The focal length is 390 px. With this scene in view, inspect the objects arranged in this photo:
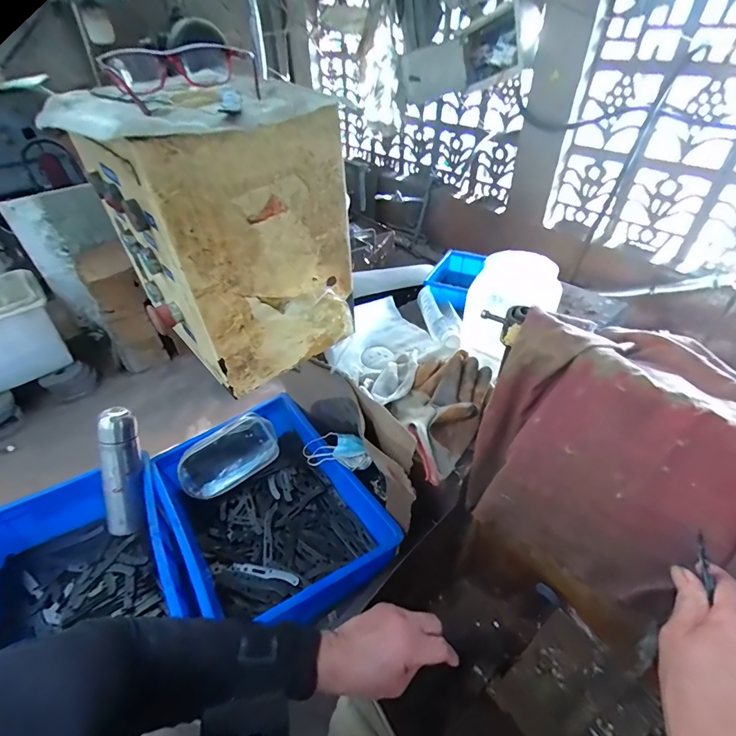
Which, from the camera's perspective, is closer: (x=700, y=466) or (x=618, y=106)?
(x=700, y=466)

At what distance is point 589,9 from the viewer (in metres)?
1.728

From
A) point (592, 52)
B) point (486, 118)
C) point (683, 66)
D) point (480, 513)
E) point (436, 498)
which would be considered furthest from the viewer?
point (486, 118)

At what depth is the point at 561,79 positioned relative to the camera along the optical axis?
191.8 centimetres

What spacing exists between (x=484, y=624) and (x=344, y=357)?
488mm

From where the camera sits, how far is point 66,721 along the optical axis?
10.89 inches

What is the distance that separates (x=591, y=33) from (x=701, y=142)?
691 mm

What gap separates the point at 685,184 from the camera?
1.781 m

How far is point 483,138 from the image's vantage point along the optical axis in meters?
2.416

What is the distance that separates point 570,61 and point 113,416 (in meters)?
2.401

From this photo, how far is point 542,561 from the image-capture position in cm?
44.8

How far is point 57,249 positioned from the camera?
5.930ft

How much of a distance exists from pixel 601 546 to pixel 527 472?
0.094 m

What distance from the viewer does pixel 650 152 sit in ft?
5.925

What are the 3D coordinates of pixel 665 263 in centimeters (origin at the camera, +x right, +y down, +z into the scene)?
(146.0, -51.0, 192.3)

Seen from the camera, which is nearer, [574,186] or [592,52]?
[592,52]

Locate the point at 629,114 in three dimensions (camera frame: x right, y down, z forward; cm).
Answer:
(122.9, -119.0, 184.1)

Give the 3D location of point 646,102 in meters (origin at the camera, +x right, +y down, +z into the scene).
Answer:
(1.262, -1.205, 1.777)

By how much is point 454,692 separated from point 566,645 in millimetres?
168

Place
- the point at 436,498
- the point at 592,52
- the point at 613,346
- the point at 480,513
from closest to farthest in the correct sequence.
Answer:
the point at 613,346 < the point at 480,513 < the point at 436,498 < the point at 592,52

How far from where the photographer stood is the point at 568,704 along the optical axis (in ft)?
1.443

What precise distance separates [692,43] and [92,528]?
2.582 metres

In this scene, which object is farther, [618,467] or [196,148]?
[618,467]
